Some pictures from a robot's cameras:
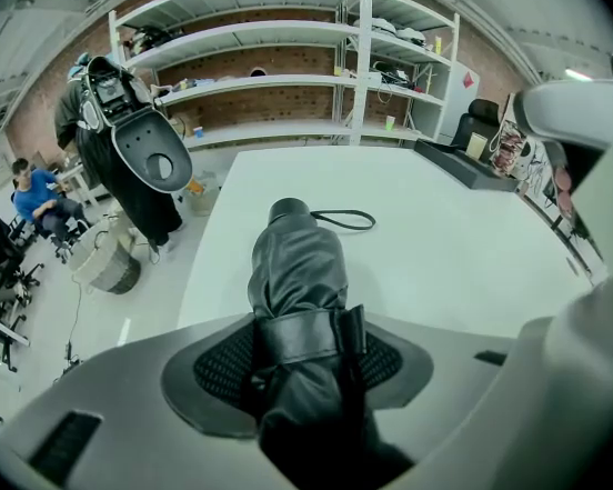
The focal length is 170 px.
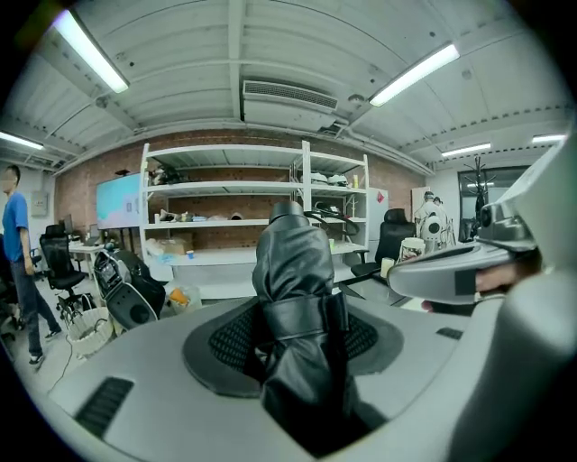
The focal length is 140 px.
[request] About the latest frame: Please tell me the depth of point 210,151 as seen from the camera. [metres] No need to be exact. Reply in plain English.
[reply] Around 1.29 m.
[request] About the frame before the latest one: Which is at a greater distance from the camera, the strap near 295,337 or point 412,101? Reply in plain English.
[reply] Point 412,101 lies farther out.
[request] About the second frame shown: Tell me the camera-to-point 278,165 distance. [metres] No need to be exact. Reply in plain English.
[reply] Estimated at 2.00 m.
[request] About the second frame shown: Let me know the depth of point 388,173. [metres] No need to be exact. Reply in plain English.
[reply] Approximately 2.77 m.
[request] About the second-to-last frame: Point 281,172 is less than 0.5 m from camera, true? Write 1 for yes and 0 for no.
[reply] 1
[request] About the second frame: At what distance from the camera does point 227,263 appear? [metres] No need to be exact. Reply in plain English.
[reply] Looks like 1.39 m.
